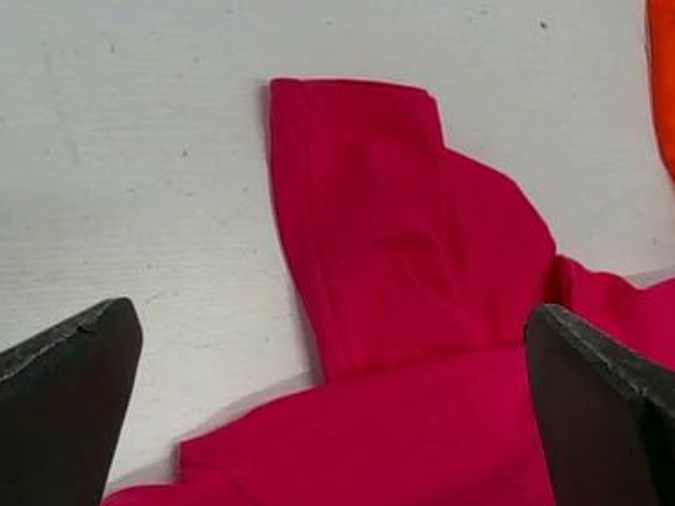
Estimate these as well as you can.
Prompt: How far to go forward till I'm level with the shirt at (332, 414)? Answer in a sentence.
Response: Along the gripper's pointing direction, the shirt at (332, 414) lies ahead of the fingertips by 7 centimetres.

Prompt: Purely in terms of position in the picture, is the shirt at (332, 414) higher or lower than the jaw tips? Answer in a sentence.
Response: In the picture, the shirt at (332, 414) appears lower than the jaw tips.

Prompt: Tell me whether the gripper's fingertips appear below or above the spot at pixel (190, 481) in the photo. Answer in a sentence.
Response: In the photo, the gripper's fingertips are above the spot at pixel (190, 481).

